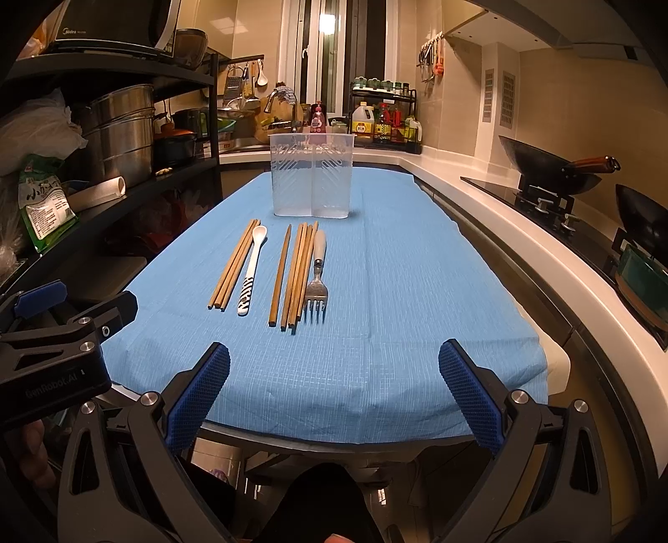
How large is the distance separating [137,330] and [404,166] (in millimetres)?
1001

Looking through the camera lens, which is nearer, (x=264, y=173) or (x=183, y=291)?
(x=183, y=291)

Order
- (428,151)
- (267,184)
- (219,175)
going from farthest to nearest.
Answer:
(428,151)
(219,175)
(267,184)

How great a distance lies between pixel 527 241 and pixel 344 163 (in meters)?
0.33

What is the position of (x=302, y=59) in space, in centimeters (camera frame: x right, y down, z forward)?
(-20.6, -141.6, 125.1)

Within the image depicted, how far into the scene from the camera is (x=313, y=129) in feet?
4.48

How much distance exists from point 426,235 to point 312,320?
27.2 centimetres

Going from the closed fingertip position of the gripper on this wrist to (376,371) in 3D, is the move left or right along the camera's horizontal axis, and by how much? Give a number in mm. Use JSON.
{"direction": "right", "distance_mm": 32}

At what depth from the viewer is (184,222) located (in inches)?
33.85

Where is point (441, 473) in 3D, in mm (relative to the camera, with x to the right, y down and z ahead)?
(349, 646, 590)

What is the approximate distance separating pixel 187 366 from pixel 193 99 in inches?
67.58

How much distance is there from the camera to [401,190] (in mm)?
655

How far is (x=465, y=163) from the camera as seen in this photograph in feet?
3.58

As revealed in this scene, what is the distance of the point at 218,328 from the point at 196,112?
117.2cm

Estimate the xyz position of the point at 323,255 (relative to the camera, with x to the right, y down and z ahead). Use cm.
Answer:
(-1.3, -2.3, 32.5)

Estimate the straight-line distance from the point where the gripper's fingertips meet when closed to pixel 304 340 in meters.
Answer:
0.09

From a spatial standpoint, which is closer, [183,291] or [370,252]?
[183,291]

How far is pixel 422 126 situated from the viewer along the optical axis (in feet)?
4.00

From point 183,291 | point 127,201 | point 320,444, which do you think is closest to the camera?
point 320,444

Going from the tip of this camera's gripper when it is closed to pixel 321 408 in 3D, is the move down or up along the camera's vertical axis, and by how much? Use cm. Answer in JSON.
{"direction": "down", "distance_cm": 6.0}

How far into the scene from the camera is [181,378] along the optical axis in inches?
3.04

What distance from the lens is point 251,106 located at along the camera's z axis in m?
1.26

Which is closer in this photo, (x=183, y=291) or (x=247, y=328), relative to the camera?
(x=247, y=328)

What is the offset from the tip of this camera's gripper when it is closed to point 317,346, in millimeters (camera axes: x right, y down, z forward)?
(-14, 23, 77)

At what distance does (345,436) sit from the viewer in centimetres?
16.1

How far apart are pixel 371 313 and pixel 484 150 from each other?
119.5cm

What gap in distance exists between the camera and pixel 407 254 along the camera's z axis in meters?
0.35
